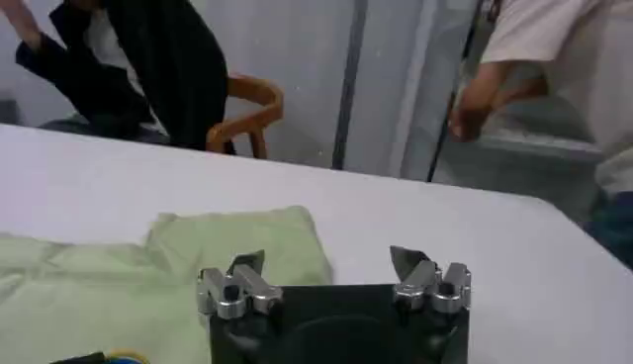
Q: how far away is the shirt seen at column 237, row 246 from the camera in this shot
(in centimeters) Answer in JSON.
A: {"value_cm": 34}
